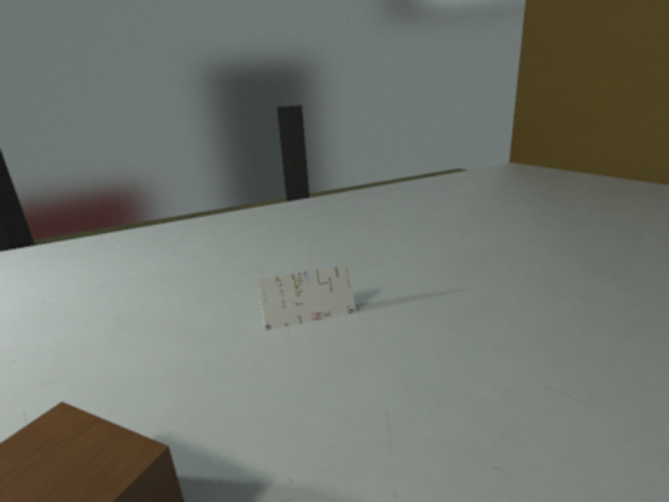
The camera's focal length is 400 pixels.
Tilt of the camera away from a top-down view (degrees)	68
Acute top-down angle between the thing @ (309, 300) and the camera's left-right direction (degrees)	16
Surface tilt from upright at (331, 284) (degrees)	21
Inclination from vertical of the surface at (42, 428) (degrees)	90
